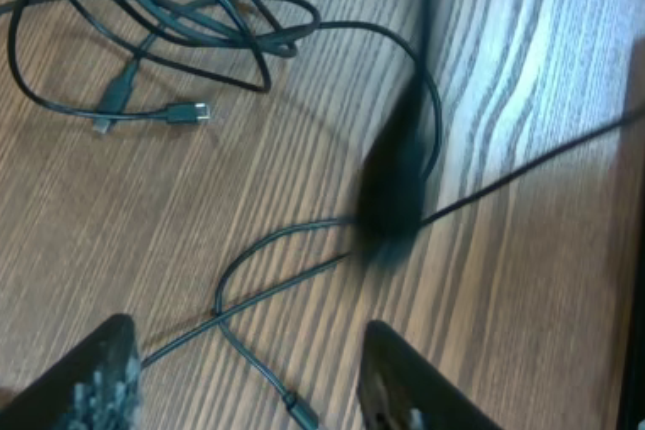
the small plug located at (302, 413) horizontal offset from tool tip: 23 mm to the right
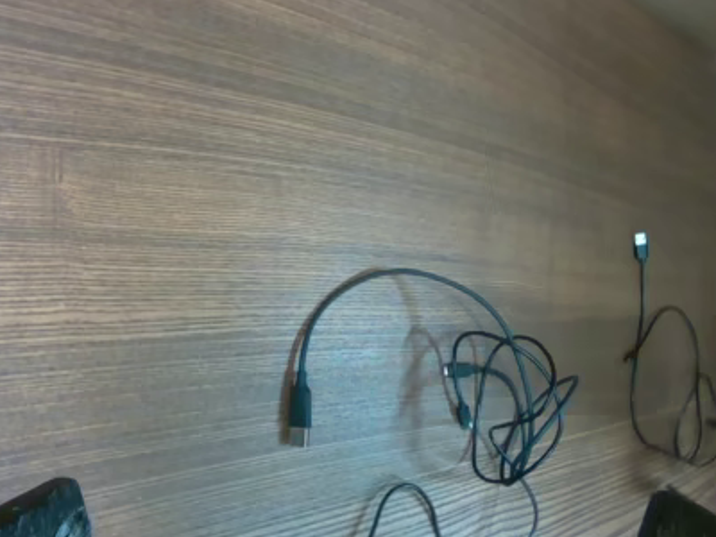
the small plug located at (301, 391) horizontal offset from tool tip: 46 mm to the left
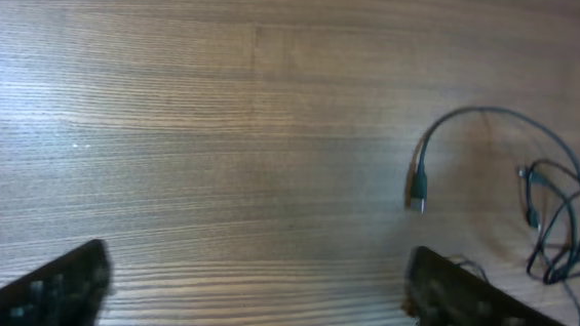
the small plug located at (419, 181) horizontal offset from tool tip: 163 mm to the right
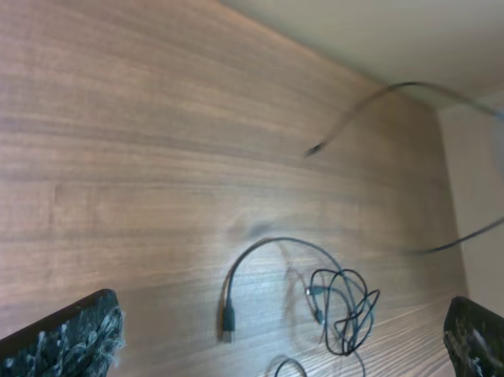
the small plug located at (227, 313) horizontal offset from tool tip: 71 mm to the left
